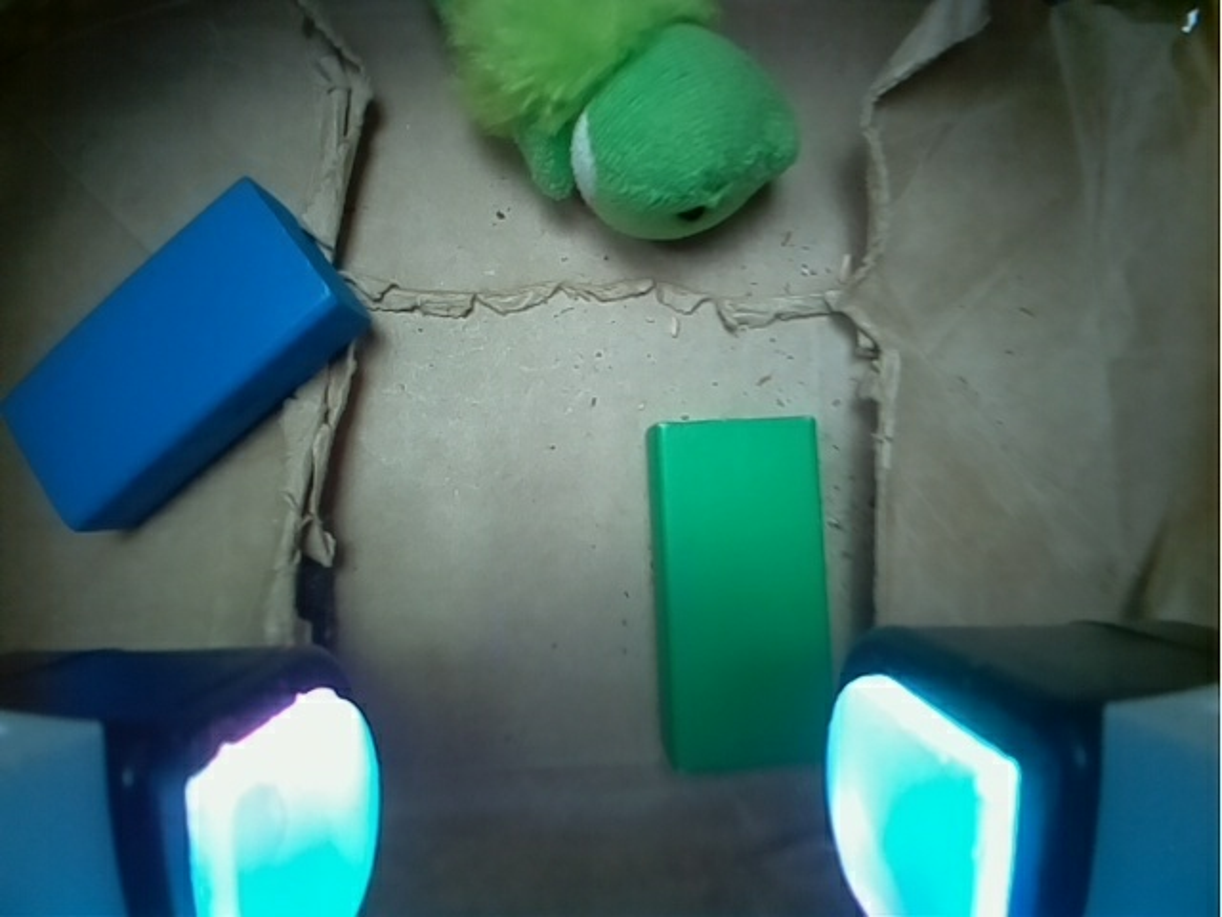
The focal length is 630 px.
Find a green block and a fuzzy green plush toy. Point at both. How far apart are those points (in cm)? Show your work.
Green block: at (739, 583), depth ≈ 11.5 cm
Fuzzy green plush toy: at (631, 106), depth ≈ 9.9 cm
Difference across the image ≈ 8.2 cm
Depth difference = 11.5 - 9.9 = 1.6 cm
Distance = √(difference across the image² + depth difference²) = √(8.2² + 1.6²) = 8.4 cm
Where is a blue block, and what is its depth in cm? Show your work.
Pixel: (239, 310)
Edge pixels: (113, 292), (237, 438)
Size in the image = √((237 - 113)² + (438 - 292)²) = 192 px
Real size ≈ 3.5 cm
Depth = focal length · real size / size in the image = 630 · 3.5 / 192 = 11.5 cm
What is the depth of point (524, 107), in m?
0.105
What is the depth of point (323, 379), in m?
0.122
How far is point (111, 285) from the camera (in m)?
0.128
